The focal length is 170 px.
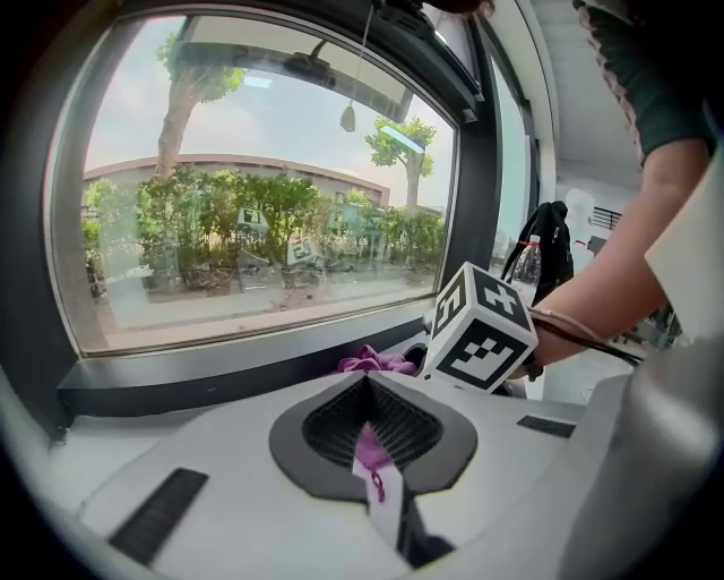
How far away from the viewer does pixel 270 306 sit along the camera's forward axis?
261mm

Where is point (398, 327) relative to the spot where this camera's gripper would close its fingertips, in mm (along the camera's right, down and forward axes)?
(59, 25, 217)

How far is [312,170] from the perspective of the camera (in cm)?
23.9

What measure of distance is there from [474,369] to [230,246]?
12.28 inches

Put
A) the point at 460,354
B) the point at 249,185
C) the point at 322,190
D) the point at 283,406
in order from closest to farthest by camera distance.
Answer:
the point at 283,406
the point at 460,354
the point at 249,185
the point at 322,190

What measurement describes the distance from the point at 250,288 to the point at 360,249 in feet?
0.691

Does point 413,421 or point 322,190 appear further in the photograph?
point 322,190

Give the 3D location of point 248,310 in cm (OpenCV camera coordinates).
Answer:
(-18.5, 3.7, 24.1)

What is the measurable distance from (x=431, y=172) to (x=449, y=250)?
0.764 feet

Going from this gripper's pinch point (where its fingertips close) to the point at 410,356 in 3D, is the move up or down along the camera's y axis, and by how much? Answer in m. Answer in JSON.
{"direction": "down", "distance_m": 0.038}

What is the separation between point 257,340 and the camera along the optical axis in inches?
8.90

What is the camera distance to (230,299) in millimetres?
221

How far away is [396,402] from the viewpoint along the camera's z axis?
0.244 feet

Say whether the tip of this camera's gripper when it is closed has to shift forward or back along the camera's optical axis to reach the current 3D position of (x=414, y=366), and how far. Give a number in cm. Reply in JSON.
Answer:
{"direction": "forward", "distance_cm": 9.1}

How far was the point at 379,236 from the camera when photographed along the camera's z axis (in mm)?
355

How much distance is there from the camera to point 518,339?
8.7 cm

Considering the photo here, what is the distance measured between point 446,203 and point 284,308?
1.686 ft

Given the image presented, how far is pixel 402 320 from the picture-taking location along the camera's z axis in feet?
1.134

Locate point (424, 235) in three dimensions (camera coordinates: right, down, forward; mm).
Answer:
(164, -144, 440)

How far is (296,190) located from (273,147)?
3.02 inches

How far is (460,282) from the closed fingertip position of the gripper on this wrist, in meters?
0.092

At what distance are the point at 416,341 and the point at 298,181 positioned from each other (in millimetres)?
383

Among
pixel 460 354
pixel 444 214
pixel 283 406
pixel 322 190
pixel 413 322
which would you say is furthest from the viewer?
pixel 444 214

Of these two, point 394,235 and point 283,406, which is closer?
point 283,406

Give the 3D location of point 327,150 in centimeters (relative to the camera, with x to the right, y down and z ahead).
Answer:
(-6.3, -23.3, 23.9)

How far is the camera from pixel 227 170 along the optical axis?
0.558 feet
